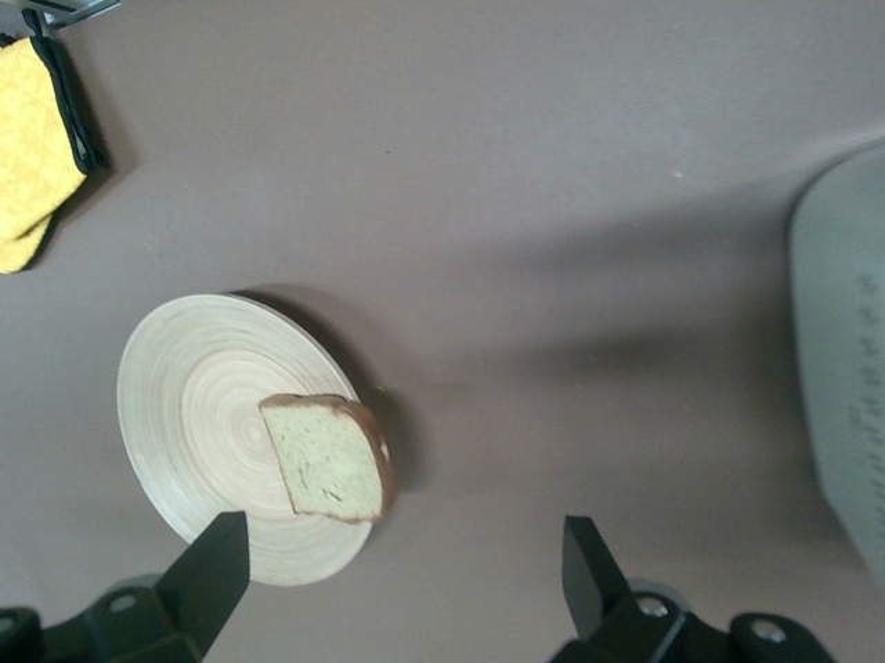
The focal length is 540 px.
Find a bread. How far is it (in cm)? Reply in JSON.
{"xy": [328, 457], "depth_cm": 45.4}
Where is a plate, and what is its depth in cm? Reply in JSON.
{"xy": [187, 406], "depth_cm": 55.5}
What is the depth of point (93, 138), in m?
0.525
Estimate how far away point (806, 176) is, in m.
0.334
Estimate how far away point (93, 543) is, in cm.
70.2
